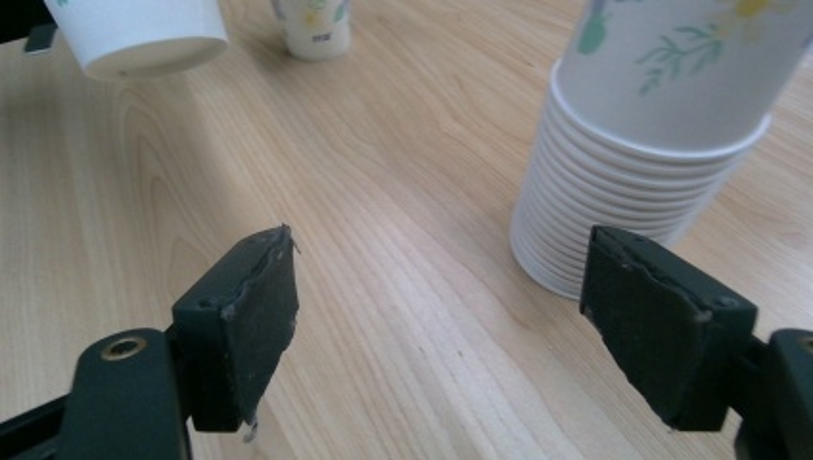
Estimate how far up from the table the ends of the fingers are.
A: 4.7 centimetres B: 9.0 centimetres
B
